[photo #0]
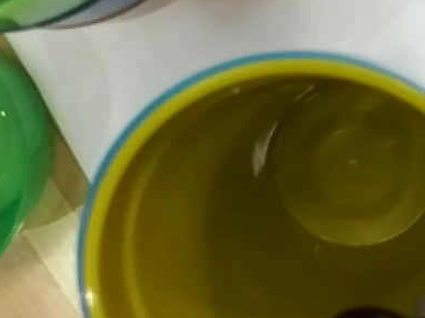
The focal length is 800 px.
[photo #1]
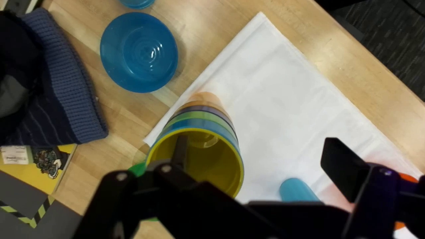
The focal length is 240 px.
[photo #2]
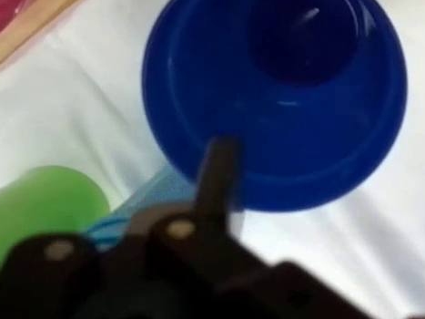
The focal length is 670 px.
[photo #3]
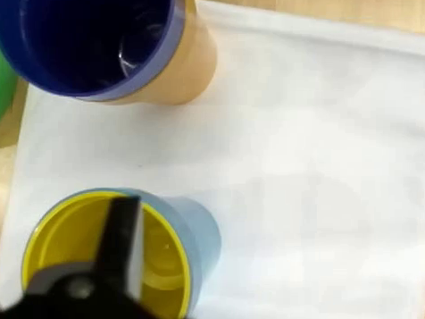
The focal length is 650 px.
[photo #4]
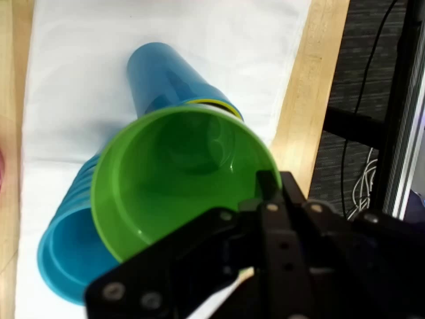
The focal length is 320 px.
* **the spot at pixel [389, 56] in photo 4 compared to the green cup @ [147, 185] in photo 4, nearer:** green cup @ [147, 185] in photo 4
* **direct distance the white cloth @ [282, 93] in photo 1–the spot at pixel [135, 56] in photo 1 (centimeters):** 26
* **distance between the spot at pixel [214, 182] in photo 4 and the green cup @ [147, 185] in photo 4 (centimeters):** 5
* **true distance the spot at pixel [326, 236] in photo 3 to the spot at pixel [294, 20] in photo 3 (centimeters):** 15
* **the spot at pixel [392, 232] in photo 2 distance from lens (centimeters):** 39
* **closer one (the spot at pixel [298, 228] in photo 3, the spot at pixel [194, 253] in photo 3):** spot at pixel [194, 253] in photo 3
